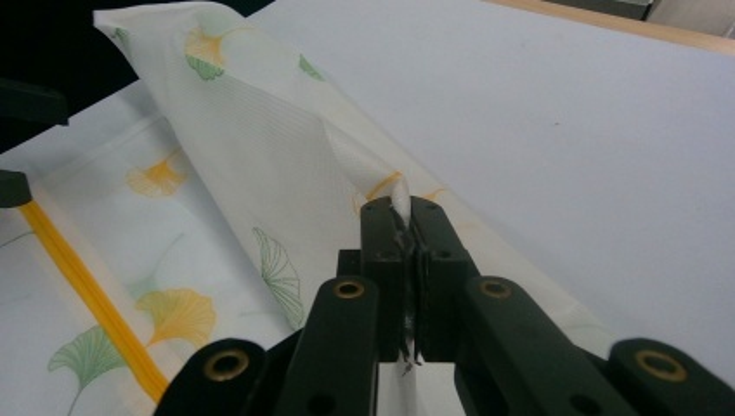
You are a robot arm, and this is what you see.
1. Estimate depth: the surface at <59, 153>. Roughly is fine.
0.31m.
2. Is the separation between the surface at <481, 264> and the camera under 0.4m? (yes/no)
Yes.
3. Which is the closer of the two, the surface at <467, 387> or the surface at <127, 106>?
The surface at <467, 387>.
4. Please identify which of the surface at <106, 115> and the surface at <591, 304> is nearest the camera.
The surface at <591, 304>.
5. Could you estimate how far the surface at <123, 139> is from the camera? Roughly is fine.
0.31m.
